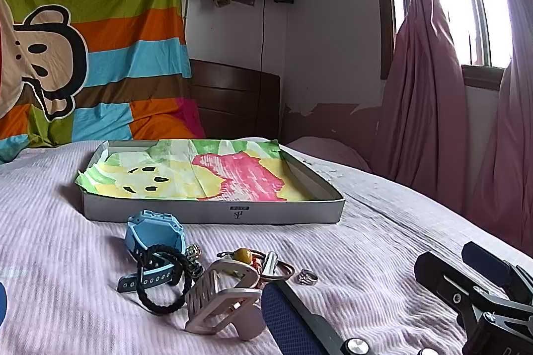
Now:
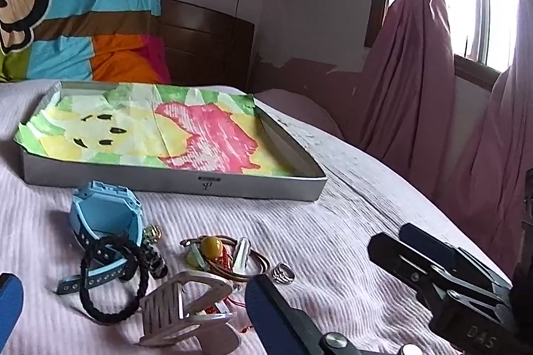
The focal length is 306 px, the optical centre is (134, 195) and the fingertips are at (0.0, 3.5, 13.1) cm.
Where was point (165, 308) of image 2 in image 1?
[204, 294]
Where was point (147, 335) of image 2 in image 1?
[191, 319]
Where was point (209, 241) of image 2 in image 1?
[241, 252]
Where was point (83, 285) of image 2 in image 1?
[139, 281]
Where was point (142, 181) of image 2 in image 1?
[184, 215]
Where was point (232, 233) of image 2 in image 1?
[261, 249]
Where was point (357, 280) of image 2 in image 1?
[377, 278]
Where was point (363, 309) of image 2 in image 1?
[385, 301]
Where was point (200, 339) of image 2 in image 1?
[236, 326]
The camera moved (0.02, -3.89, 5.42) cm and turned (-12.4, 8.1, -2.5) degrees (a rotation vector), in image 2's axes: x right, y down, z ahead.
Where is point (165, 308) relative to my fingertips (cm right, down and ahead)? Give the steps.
In image 1: (204, 294)
Lens distortion: small
With the camera's turn undone = (204, 294) rotated by (12.4, -8.1, 2.5) degrees = (155, 225)
Parallax in y = 225 - 308 = -83 px
Pixels from centre = 225 - 195 = 30 px
Depth = (focal length × move down - pixels from centre × move ahead) / parallax = (306 × (-3.89) - 30 × 5.42) / (-83) = (-1190.34 - 162.6) / (-83) = -1352.94 / (-83) = 16.3 cm
Right of the camera ≈ 1.7 cm
Down from the camera ≈ 6.4 cm
From the fingertips = (right, down, depth) - fingertips = (1.7, 6.4, 16.3) - (0.0, 3.5, 13.1) = (1.7, 2.9, 3.2) cm
Between the fingers? no
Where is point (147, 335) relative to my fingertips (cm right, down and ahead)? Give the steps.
In image 1: (191, 319)
Lens distortion: large, but it has little effect on this depth
With the camera's turn undone = (191, 319) rotated by (12.4, -8.1, 2.5) degrees = (141, 247)
Parallax in y = 247 - 335 = -88 px
Pixels from centre = 247 - 195 = 52 px
Depth = (focal length × move down - pixels from centre × move ahead) / parallax = (306 × (-3.89) - 52 × 5.42) / (-88) = (-1190.34 - 281.84) / (-88) = -1472.18 / (-88) = 16.7 cm
Right of the camera ≈ 0.7 cm
Down from the camera ≈ 8.3 cm
From the fingertips = (right, down, depth) - fingertips = (0.7, 8.3, 16.7) - (0.0, 3.5, 13.1) = (0.7, 4.8, 3.6) cm
Between the fingers? no
